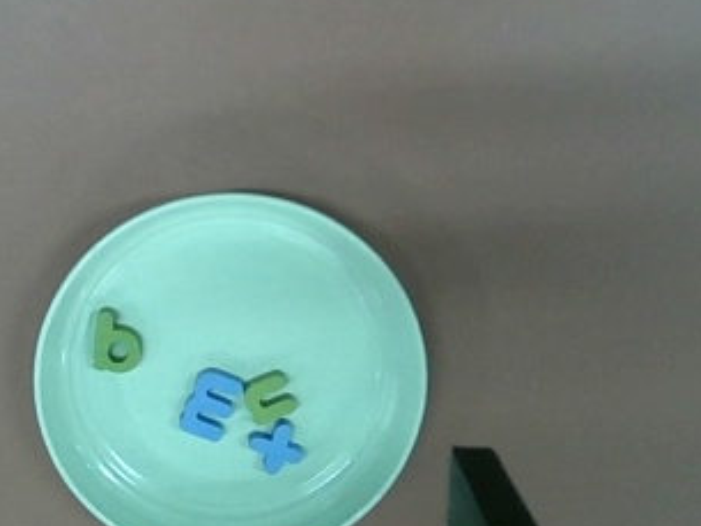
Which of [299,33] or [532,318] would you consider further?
[532,318]

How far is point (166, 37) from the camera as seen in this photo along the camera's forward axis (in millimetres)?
436

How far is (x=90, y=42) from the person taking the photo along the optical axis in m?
0.431

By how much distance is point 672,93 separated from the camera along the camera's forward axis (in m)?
0.482

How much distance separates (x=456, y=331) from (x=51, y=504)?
0.790 ft

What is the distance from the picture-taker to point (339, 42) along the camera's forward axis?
0.450 m

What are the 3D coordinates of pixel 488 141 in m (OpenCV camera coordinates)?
(0.071, -0.064, 0.474)

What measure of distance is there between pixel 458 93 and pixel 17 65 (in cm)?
22.7

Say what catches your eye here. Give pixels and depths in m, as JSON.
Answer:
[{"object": "green plate", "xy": [164, 497], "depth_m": 0.491}]

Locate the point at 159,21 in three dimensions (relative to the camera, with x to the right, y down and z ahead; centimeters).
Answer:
(-9.6, -12.2, 43.3)

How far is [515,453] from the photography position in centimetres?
52.1

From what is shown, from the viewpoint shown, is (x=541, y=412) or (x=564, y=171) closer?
(x=564, y=171)

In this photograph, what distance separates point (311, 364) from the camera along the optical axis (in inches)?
19.15

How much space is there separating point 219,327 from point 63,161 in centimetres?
12.0

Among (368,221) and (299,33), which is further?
(368,221)

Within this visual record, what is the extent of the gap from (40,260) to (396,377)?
197 millimetres

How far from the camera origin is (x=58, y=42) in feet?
1.406

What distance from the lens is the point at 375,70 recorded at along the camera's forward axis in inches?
17.94
